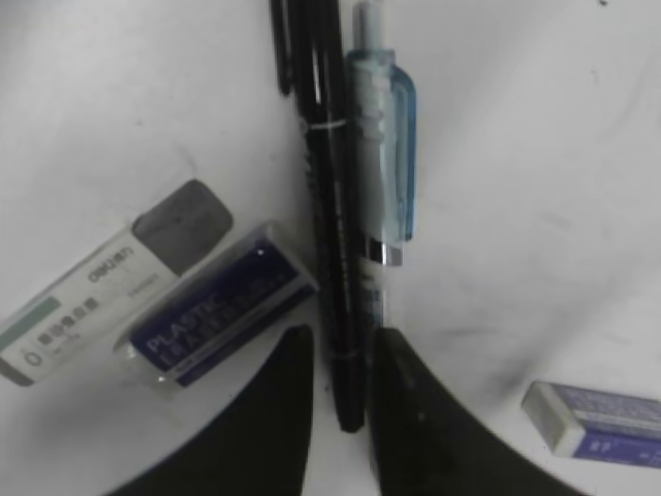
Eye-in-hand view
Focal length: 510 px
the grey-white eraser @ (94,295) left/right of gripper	left
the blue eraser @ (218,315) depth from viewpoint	4.9 inches
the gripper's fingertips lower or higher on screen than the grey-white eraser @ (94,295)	lower
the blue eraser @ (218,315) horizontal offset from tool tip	1.2 inches to the left
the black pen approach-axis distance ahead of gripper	0.4 inches
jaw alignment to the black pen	0.1 inches to the left / 1.6 inches up
